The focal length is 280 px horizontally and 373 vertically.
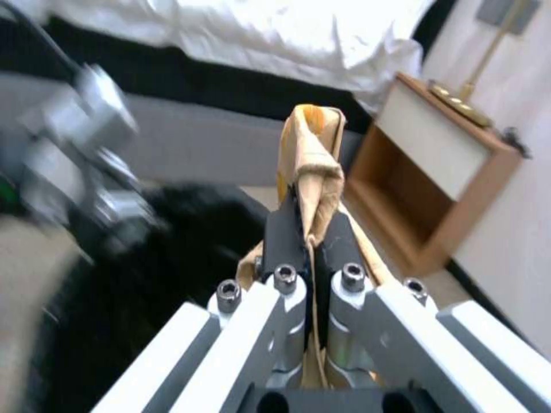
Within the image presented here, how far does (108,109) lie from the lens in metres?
0.235

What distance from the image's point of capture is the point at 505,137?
954mm

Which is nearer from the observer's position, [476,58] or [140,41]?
[140,41]

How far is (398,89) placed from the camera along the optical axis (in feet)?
3.261

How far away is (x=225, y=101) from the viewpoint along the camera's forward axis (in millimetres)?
833

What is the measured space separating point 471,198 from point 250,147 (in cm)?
74.4

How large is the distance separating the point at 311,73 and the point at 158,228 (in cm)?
70.3

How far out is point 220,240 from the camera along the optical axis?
1.027 feet

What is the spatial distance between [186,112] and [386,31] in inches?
23.62

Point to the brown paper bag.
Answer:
[313,155]

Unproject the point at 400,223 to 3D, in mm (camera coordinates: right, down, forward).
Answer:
(512, 48, 1139)

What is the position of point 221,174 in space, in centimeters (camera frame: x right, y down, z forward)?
(-17.6, -8.3, 91.9)

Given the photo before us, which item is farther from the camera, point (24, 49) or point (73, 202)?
point (24, 49)

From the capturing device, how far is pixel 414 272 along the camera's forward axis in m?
1.016

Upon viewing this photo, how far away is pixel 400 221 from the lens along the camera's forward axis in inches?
45.46

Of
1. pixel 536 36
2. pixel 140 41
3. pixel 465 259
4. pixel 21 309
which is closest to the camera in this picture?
pixel 21 309

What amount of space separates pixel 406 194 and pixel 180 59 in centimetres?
107.9

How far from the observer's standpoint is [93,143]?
23.8 centimetres
